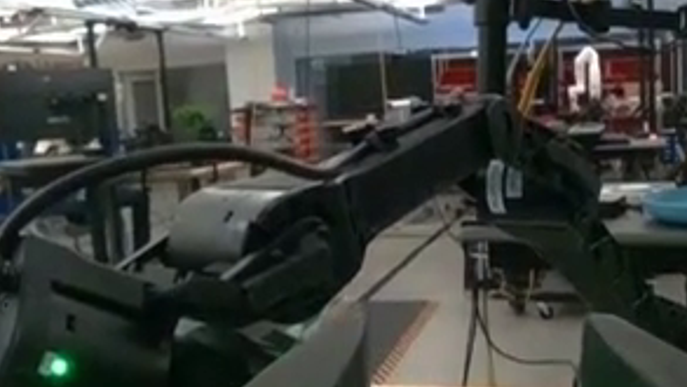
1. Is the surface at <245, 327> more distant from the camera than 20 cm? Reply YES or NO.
YES
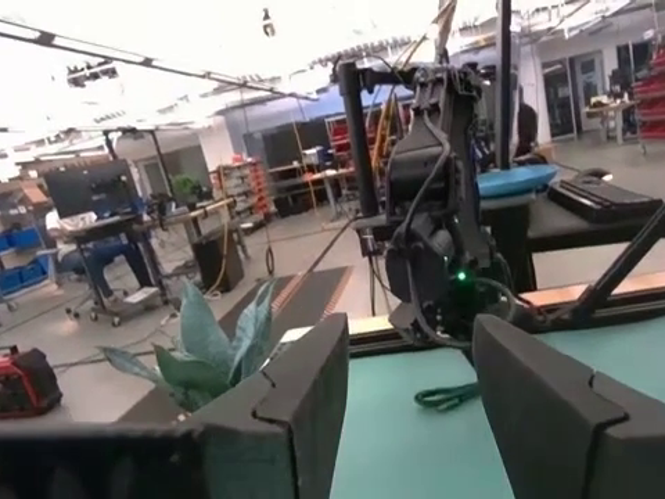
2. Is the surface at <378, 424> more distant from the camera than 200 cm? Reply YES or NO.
NO
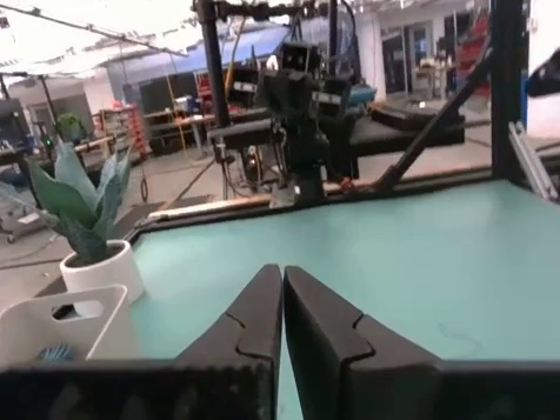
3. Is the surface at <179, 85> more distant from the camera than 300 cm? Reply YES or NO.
YES
